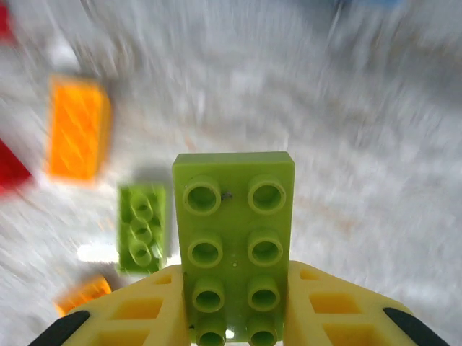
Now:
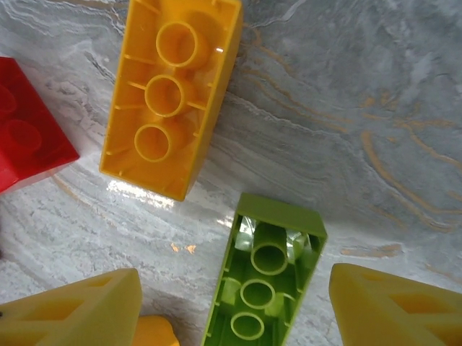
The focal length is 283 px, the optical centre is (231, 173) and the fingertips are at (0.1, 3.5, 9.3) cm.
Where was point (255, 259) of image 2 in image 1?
[136, 212]
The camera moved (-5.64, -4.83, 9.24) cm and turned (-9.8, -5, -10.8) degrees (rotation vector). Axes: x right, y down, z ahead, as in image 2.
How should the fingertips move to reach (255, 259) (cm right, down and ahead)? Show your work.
Match in image 1: (136, 212)
Lens distortion: small
With the camera's turn undone = (136, 212) rotated by (9.8, 5, 10.8) degrees = (162, 148)
Parallax in y = 148 - 259 = -111 px
Pixels from centre = 148 - 173 = -25 px
Depth = (focal length × move down - pixels from centre × move ahead) / parallax = (283 × (-4.83) - (-25) × 9.24) / (-111) = (-1366.89 - (-231)) / (-111) = -1135.89 / (-111) = 10.2 cm
Right of the camera = (x - centre x) × depth / focal length = (255 - 231) × 10.2 / 283 = 0.9 cm
Down from the camera = (y - centre y) × depth / focal length = (259 - 173) × 10.2 / 283 = 3.1 cm
Offset = (right, down, depth) - fingertips = (0.9, 3.1, 10.2) - (0.1, 3.5, 9.3) = (0.8, -0.4, 0.9) cm
If I closed now, would that point be between the fingertips? maybe
